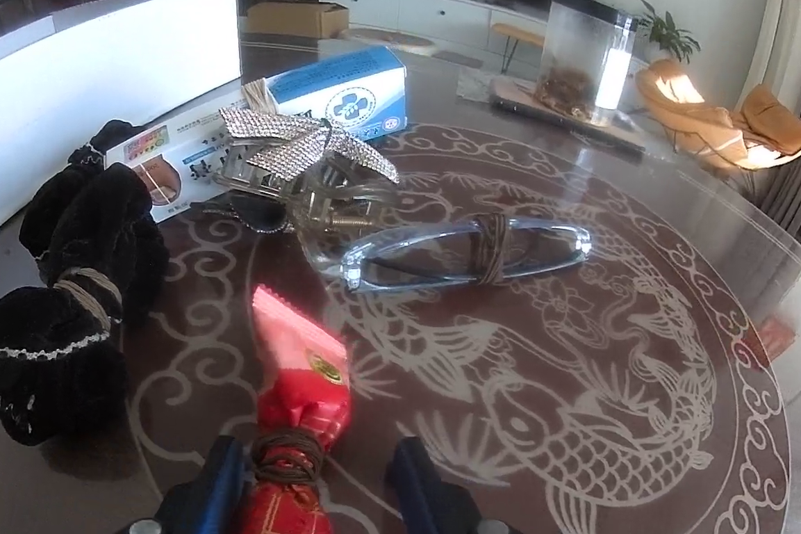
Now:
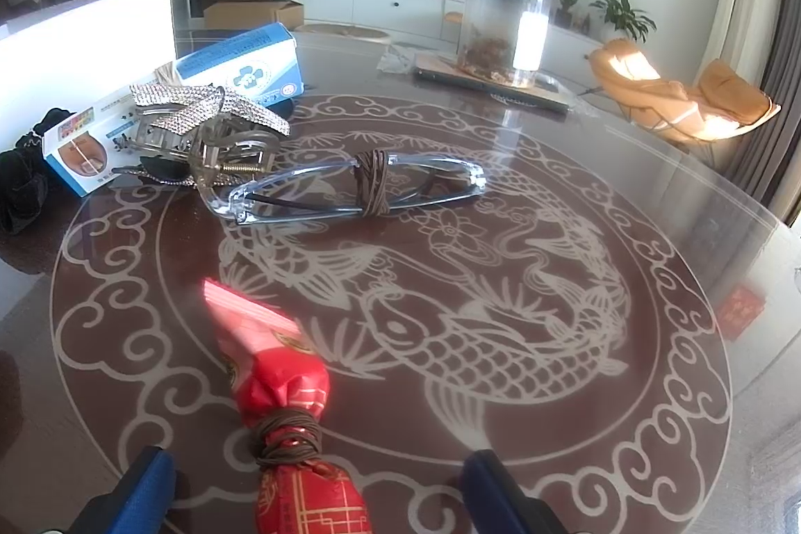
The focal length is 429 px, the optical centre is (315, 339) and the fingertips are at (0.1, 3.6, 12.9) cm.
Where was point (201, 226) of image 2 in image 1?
[295, 281]
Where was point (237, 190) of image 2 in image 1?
[352, 252]
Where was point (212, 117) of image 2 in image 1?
[319, 159]
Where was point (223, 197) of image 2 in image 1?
[331, 255]
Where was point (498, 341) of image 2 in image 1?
[609, 438]
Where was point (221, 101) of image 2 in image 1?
[327, 138]
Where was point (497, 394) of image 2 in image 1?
[608, 497]
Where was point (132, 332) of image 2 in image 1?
[228, 418]
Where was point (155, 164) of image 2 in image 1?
[246, 204]
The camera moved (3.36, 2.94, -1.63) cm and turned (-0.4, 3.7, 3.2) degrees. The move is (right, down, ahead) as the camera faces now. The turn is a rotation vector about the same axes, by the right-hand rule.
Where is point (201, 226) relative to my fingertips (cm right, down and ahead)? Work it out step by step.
Match in image 1: (295, 281)
Lens distortion: too large to triangulate
Estimated depth ≈ 19.2 cm
Right of the camera ≈ -5.4 cm
Down from the camera ≈ -5.3 cm
From the fingertips = (right, down, depth) - fingertips = (-5.4, -5.3, 19.2) - (0.1, 3.6, 12.9) = (-5.5, -8.9, 6.3) cm
Between the fingers? no
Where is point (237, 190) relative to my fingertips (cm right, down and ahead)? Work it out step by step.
Match in image 1: (352, 252)
Lens distortion: small
Without the rotation = (352, 252) rotated by (0.4, -3.7, -3.2) degrees = (319, 248)
Shift in x = 319 - 237 = 82 px
Pixels from centre = 319 - 315 = 4 px
Depth = (focal length × move right - pixels from centre × move ahead) / shift = (429 × 3.36 - 4 × (-1.63)) / 82 = (1441.44 - (-6.52)) / 82 = 1447.96 / 82 = 17.7 cm
Right of the camera ≈ -3.4 cm
Down from the camera ≈ -6.5 cm
From the fingertips = (right, down, depth) - fingertips = (-3.4, -6.5, 17.7) - (0.1, 3.6, 12.9) = (-3.5, -10.1, 4.8) cm
Between the fingers? no
